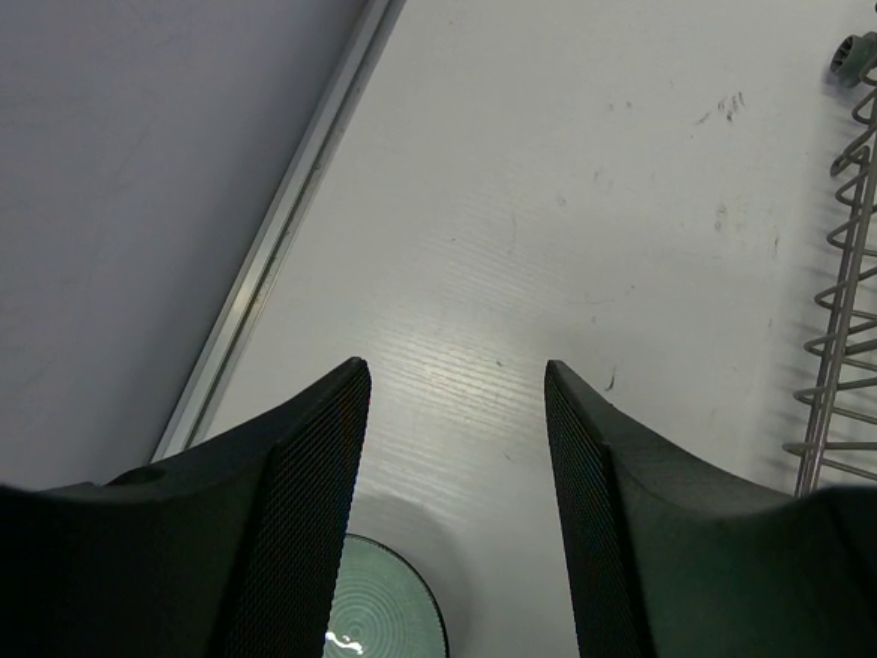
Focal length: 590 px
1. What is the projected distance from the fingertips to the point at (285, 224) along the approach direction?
215 mm.
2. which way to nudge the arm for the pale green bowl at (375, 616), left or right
Easy: left.
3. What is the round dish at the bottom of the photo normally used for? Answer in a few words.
Holding or serving food
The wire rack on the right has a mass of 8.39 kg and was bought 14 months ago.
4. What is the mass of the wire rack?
The wire rack has a mass of 8.39 kg.
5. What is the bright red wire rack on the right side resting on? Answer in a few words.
The rack is grey, not red; it's on a white surface
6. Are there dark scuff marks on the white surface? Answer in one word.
Yes
